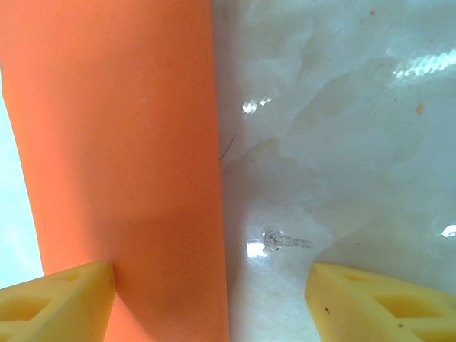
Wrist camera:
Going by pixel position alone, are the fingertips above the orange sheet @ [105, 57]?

No.

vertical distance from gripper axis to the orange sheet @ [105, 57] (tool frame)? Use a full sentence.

The vertical component of the orange sheet's offset from the gripper axis, in the wrist image, is 6.2 cm up.

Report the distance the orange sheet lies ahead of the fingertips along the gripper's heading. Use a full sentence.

The gripper's remaining advance to be level with the orange sheet is 2.0 cm.

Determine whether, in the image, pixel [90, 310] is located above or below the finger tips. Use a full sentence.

Pixel [90, 310] appears below the finger tips in the image.

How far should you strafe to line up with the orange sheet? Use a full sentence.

The TCP must translate sideways to align with the orange sheet, by 3.1 cm to the left.

